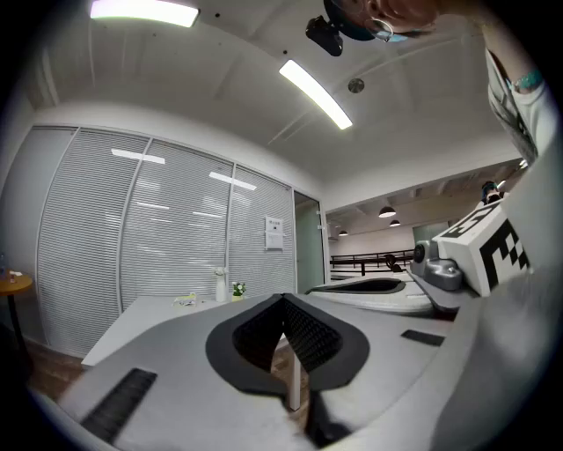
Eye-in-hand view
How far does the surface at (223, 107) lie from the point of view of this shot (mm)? Around 1709 millimeters.
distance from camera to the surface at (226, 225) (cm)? The depth is 152.5 centimeters.
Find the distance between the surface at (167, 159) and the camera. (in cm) I'd estimate 113.5 centimeters.
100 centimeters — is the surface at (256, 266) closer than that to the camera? no
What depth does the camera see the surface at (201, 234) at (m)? The surface at (201, 234) sits about 1.314 meters away.
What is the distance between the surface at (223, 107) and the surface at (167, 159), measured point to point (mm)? Estimated: 1428 millimeters.
